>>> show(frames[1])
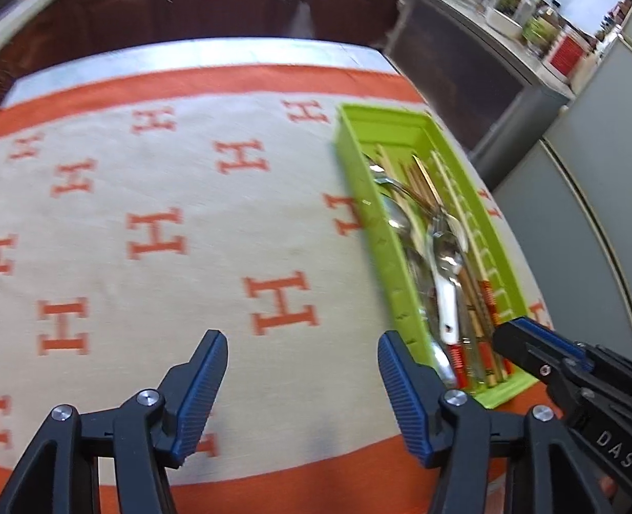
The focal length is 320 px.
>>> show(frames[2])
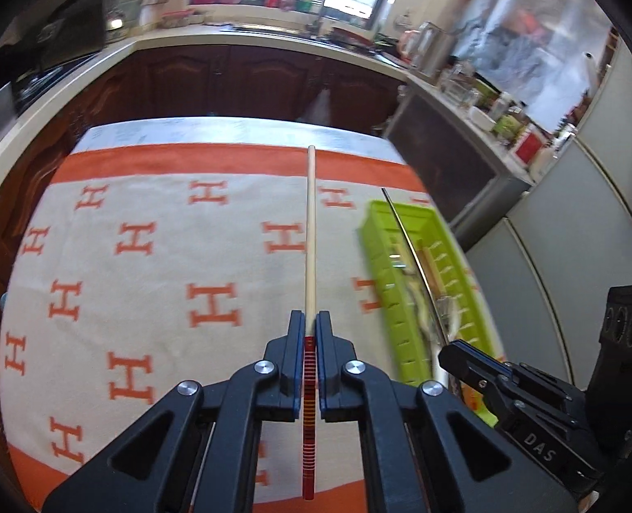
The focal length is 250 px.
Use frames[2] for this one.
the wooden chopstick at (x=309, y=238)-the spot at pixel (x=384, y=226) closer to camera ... the wooden chopstick at (x=309, y=238)
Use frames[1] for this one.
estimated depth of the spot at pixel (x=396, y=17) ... 859 millimeters
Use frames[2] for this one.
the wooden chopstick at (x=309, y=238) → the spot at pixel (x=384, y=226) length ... 207 millimeters
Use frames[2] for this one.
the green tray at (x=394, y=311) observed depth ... 246 millimeters
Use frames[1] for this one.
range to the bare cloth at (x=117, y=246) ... 218 millimeters
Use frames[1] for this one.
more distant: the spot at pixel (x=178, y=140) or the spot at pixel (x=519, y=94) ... the spot at pixel (x=519, y=94)
